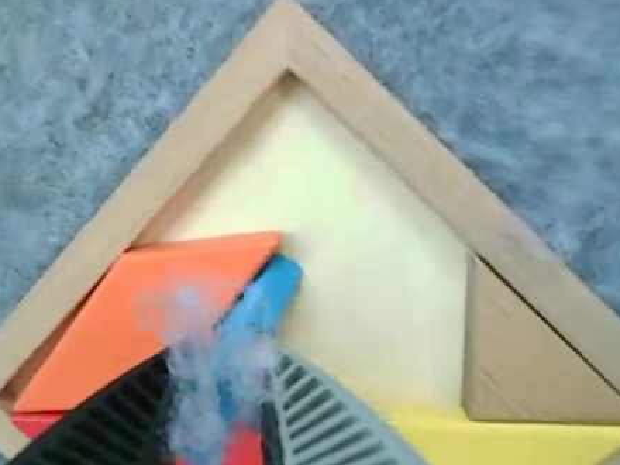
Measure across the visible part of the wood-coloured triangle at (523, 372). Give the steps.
True size ≈ 2.3 cm
Opposite edges: (479, 419), (558, 337)
Size in the image = sqrt((558 - 479)^2 + (419 - 337)^2) = 114 px
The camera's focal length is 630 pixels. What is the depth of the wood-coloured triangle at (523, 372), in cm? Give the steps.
Distance = focal length * true size / size in the image = 630 * 2.3 / 114 = 12.7 cm
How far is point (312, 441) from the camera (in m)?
0.098
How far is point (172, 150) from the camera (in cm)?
13.1
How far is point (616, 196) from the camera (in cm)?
12.5
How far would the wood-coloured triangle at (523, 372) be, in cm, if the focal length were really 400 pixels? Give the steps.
Distance = focal length * true size / size in the image = 400 * 2.3 / 114 = 8.1 cm
